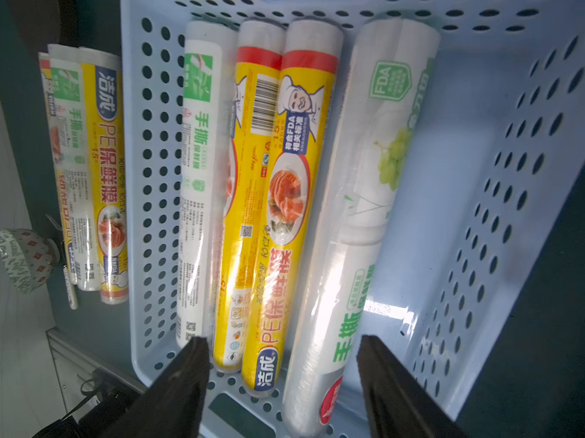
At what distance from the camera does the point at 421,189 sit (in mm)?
190

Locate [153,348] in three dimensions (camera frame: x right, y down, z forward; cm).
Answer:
(-14.6, 12.6, 24.7)

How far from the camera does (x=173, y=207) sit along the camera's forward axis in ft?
0.771

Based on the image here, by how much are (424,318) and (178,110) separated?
0.870 feet

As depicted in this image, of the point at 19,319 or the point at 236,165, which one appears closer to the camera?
the point at 236,165

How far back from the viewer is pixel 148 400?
0.064m

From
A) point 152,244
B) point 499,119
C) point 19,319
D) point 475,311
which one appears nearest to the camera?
point 475,311

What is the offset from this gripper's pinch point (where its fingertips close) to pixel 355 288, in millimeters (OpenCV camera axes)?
(47, -4, 86)

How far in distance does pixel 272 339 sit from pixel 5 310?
2.076 ft

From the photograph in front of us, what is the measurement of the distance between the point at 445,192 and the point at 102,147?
35.5 centimetres

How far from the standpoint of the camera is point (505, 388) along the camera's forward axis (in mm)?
198

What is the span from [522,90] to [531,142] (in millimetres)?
50

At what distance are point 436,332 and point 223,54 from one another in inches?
9.54

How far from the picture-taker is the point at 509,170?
139 mm

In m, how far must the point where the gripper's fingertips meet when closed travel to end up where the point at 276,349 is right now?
0.149

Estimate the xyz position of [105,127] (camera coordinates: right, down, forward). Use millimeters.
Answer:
(-222, -101, 271)

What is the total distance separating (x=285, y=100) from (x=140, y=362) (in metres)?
0.268

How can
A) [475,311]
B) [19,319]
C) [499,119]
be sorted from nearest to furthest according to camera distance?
[475,311] < [499,119] < [19,319]

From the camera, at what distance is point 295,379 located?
210 millimetres

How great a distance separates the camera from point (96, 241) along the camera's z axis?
31.5 cm

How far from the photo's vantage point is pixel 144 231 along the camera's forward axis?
0.710 ft

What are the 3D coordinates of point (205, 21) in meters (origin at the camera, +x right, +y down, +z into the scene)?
(-0.066, -0.138, 0.177)

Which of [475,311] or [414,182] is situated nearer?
[475,311]

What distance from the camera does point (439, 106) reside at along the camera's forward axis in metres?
0.176

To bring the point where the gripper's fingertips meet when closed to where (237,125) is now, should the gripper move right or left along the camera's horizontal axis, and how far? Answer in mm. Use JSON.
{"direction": "left", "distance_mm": 41}

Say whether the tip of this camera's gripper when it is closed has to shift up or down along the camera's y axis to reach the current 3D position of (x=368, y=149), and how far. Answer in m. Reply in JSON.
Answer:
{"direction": "up", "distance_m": 0.090}

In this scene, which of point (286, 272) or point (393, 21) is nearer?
point (393, 21)
